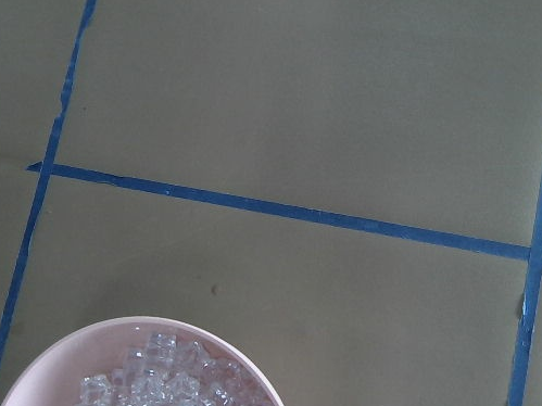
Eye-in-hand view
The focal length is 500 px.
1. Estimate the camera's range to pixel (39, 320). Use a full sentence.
Seen from the camera, pixel (39, 320) lies at a depth of 0.422 m.
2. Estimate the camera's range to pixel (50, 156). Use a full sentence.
Seen from the camera, pixel (50, 156) lies at a depth of 0.446 m.
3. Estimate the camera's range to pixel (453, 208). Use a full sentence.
Seen from the camera, pixel (453, 208) lies at a depth of 0.382 m.
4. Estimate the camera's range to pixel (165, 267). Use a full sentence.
Seen from the camera, pixel (165, 267) lies at a depth of 0.412 m.
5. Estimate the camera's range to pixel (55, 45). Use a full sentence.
Seen from the camera, pixel (55, 45) lies at a depth of 0.464 m.
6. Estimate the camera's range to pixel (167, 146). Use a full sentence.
Seen from the camera, pixel (167, 146) lies at a depth of 0.430 m.
